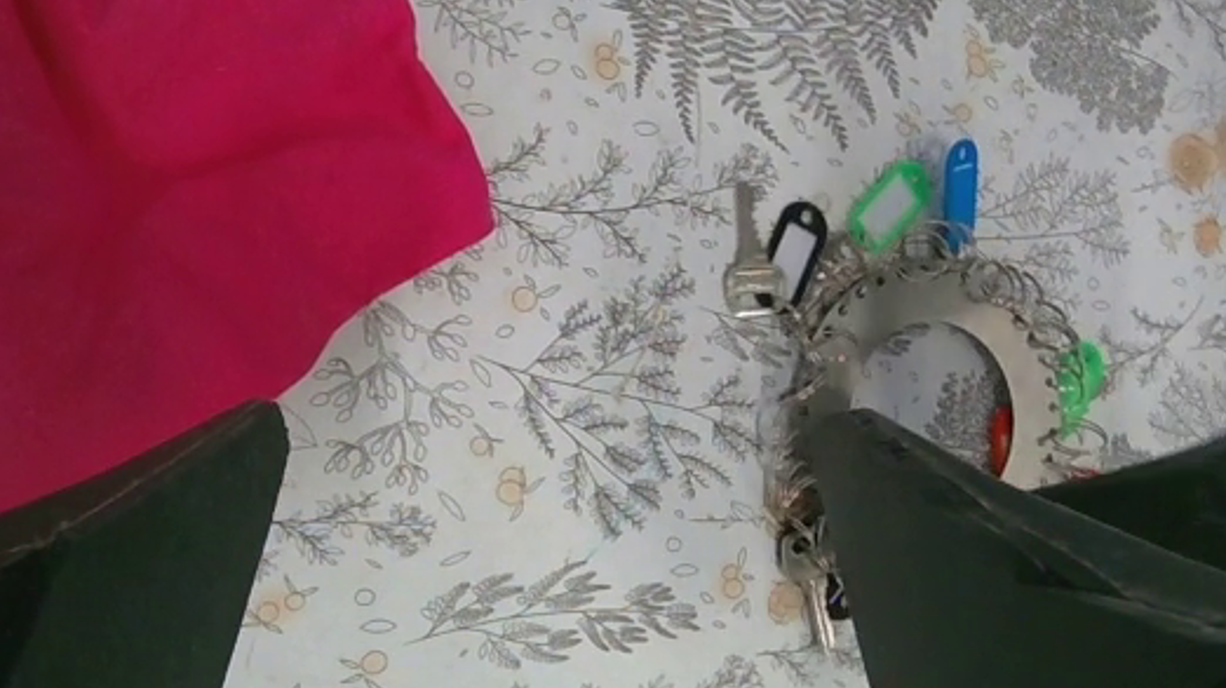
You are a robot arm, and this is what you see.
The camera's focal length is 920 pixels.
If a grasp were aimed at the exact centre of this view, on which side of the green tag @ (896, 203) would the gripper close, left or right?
left

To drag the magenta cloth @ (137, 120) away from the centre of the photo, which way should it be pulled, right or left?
left

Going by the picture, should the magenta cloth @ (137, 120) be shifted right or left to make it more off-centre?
left

